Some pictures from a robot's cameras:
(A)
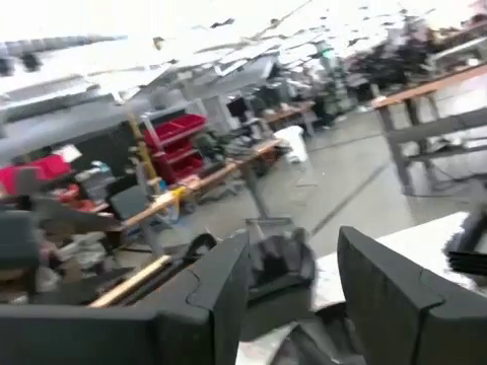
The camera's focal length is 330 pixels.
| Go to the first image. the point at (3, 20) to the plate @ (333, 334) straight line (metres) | 4.4 |
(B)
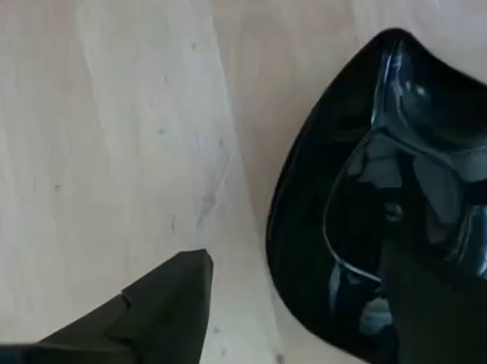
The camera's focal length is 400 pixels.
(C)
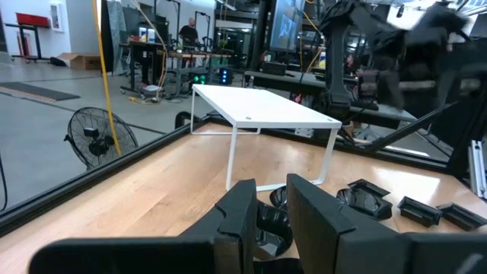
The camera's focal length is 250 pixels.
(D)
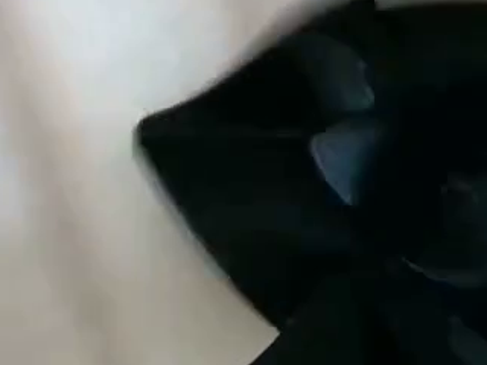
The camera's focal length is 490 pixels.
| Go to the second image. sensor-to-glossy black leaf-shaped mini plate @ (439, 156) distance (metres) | 0.1 |
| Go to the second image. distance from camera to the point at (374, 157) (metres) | 0.1 |
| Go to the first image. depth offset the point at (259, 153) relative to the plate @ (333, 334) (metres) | 2.9 |
